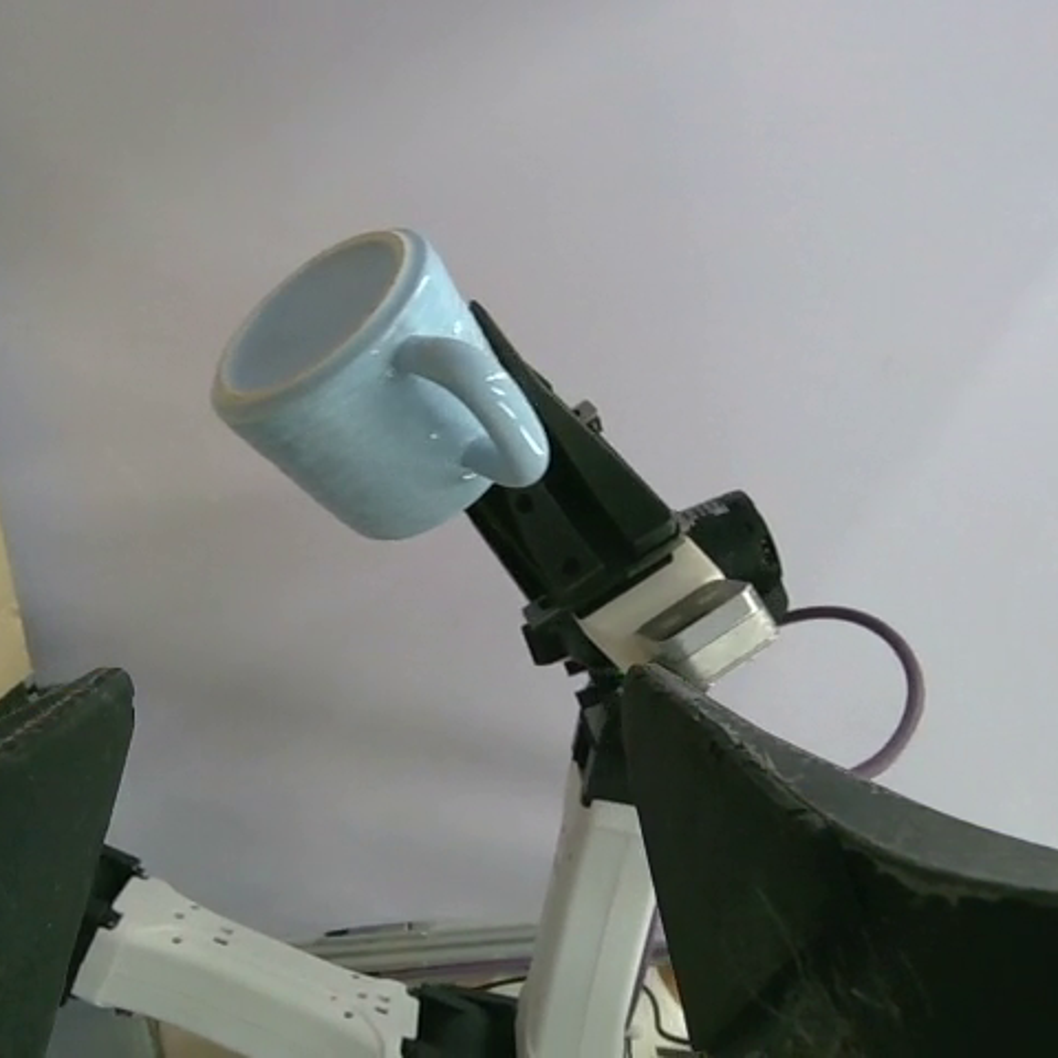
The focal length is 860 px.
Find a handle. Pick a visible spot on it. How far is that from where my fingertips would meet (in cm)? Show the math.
Where the fingertips would meet: at (375, 681), depth ≈ 14.8 cm
Handle: at (512, 452), depth ≈ 28.9 cm
Ahead = object depth − fingertip depth = 28.9 − 14.8 = 14.1 cm
Right of the fingertips ≈ 3.8 cm
Down from the fingertips ≈ -5.3 cm
Distance = √(ahead² + right² + down²) = √(14.1² + 3.8² + (-5.3)²) = 15.5 cm
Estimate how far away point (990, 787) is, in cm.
76.9
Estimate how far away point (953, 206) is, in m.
0.66
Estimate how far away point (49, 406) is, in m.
0.73
